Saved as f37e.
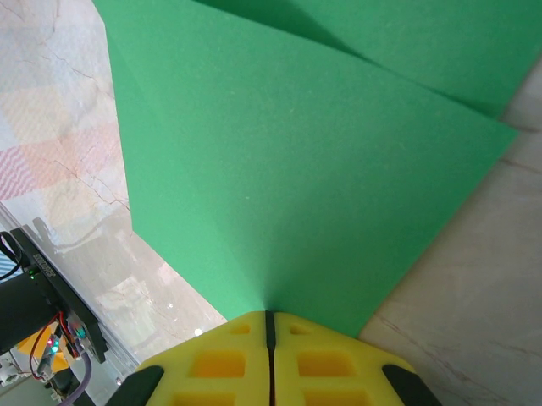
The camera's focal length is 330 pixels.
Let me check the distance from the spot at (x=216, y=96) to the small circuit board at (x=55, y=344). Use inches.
16.9 in
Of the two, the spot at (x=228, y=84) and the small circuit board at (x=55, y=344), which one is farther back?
the small circuit board at (x=55, y=344)
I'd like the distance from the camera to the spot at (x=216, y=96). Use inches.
2.8 in
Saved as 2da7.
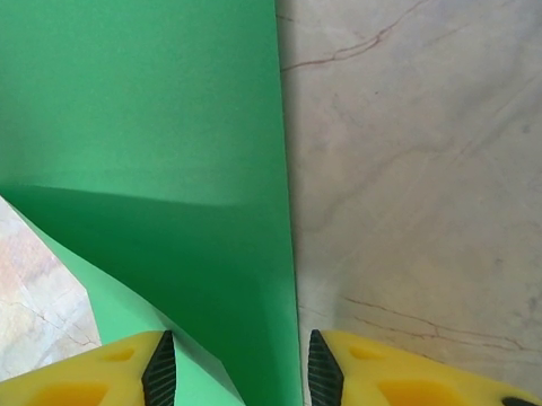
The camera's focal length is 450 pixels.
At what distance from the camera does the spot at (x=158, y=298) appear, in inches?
5.1 in
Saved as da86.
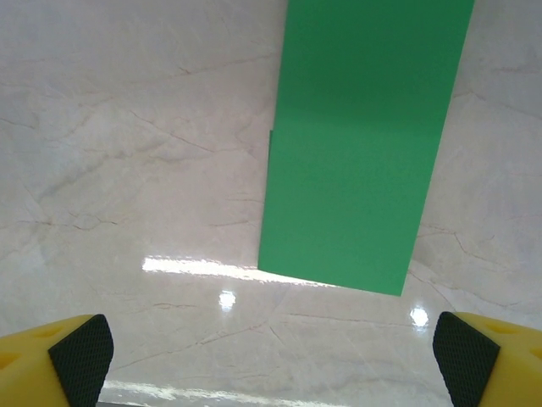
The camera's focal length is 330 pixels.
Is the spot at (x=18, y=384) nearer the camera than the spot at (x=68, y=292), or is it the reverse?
the spot at (x=18, y=384)
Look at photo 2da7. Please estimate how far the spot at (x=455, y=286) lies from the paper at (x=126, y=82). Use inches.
3.1 in
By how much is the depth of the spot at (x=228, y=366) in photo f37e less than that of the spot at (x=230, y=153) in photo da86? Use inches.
5.7 in
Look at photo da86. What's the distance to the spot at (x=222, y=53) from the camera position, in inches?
7.9 in
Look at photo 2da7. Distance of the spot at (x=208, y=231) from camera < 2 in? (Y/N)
N
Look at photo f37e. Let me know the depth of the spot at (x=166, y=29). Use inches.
2.8 in
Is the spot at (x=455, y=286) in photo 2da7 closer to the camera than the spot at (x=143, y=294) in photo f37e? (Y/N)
Y
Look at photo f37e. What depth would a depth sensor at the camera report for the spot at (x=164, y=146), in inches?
3.7 in
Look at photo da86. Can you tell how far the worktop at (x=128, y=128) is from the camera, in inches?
8.6 in
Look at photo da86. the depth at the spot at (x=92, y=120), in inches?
8.6 in
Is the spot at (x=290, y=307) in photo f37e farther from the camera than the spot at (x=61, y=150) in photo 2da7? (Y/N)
N
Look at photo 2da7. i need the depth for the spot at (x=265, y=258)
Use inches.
3.9 in
